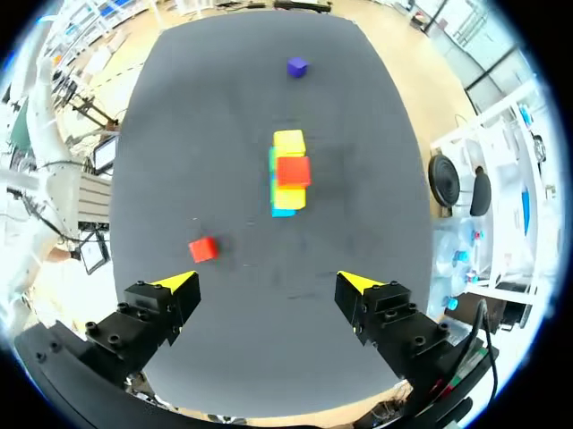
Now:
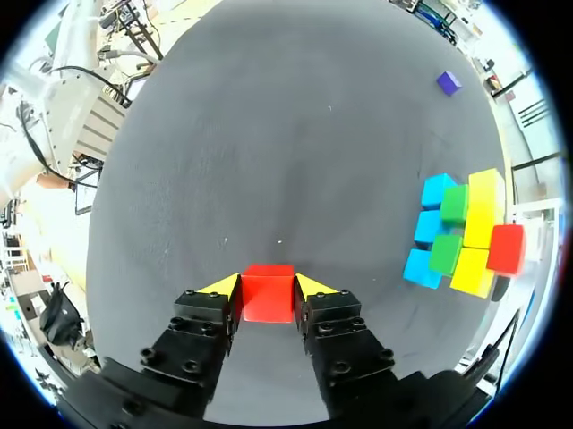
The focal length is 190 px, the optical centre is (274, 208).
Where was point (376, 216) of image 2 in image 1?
[238, 191]
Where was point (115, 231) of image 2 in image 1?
[127, 248]
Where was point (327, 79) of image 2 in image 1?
[199, 130]
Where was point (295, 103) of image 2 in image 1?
[186, 153]
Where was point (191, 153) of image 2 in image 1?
[151, 196]
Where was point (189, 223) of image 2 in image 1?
[159, 227]
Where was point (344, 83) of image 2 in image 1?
[208, 127]
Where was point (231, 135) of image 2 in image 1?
[164, 181]
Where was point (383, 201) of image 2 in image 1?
[240, 182]
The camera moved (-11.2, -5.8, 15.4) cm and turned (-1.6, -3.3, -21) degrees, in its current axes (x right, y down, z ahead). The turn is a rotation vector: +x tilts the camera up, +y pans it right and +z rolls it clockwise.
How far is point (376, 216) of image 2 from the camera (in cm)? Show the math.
In image 1: (238, 191)
Lens distortion: too large to triangulate
Depth by eye: about 14.4 cm
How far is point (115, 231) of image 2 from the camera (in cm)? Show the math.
In image 1: (127, 248)
Lens distortion: too large to triangulate
Depth by eye: about 14.5 cm
